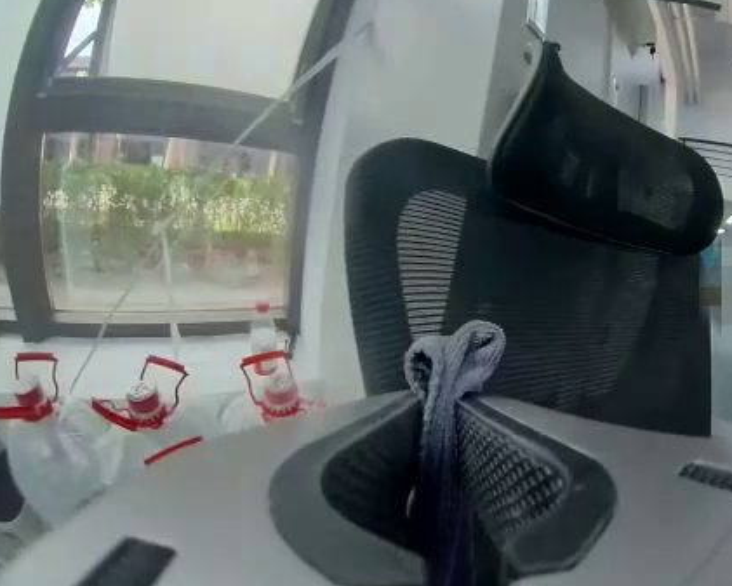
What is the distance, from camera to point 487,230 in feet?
0.63

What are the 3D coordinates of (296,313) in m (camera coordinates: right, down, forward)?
(-0.242, 0.073, 0.944)

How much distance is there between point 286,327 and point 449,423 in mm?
915

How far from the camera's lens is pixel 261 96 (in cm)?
66.3

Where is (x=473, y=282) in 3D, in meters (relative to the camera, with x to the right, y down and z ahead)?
(0.083, -0.007, 0.193)

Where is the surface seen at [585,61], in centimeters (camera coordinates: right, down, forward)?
(32.6, -37.1, 23.0)

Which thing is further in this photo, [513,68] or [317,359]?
[317,359]

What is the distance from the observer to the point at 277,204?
880 millimetres

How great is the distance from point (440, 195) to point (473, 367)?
0.435 feet

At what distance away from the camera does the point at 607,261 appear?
0.678ft

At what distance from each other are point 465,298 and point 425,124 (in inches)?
9.15

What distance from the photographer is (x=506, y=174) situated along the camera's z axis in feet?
0.50

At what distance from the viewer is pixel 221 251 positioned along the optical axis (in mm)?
870

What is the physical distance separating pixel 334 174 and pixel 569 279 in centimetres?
54.0

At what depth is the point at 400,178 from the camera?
176 millimetres

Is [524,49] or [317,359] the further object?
[317,359]

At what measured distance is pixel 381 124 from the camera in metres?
0.39

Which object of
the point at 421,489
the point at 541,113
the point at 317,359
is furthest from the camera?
the point at 317,359

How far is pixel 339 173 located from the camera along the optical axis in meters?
0.56

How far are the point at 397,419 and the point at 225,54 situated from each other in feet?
3.58

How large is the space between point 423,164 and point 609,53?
0.56m

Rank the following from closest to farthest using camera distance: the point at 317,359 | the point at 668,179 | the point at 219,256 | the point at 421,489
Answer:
the point at 421,489, the point at 668,179, the point at 317,359, the point at 219,256

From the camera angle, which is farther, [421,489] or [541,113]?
[541,113]
